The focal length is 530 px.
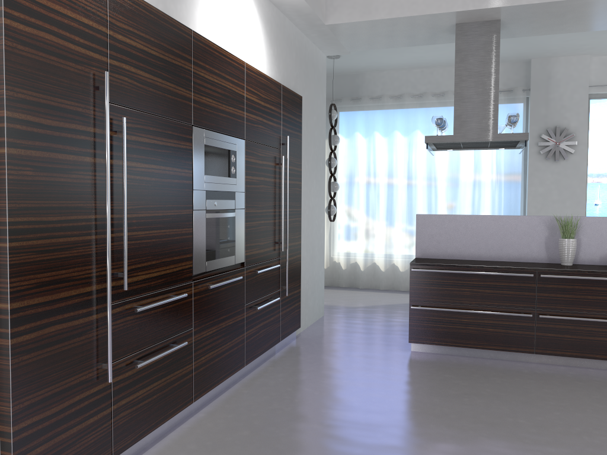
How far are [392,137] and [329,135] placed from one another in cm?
139

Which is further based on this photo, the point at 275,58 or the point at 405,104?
the point at 405,104

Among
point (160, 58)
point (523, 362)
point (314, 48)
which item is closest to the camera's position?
point (160, 58)

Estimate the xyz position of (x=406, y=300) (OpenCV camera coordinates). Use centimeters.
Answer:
(150, 106, 765)

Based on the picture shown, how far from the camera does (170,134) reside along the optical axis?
3104 millimetres

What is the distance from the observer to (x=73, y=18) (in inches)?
92.3

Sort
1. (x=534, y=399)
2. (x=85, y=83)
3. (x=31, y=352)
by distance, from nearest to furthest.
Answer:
1. (x=31, y=352)
2. (x=85, y=83)
3. (x=534, y=399)

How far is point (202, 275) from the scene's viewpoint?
11.6ft

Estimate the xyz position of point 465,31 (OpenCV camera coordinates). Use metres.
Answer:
(1.60, -1.94, 5.20)

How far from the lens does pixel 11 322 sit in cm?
207

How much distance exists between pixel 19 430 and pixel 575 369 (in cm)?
422

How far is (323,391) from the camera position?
12.9ft

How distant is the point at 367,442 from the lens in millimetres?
3101

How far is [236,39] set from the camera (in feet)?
13.3

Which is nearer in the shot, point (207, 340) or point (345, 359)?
point (207, 340)

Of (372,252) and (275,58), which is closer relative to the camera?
(275,58)

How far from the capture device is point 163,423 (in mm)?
3100

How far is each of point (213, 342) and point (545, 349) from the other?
2910 millimetres

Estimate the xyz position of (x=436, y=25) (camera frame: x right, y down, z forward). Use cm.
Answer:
(134, -203, 528)

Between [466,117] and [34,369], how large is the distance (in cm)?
443

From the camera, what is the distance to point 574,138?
745cm

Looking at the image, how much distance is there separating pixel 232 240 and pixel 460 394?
2040 millimetres

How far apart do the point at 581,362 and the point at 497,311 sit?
0.81 m
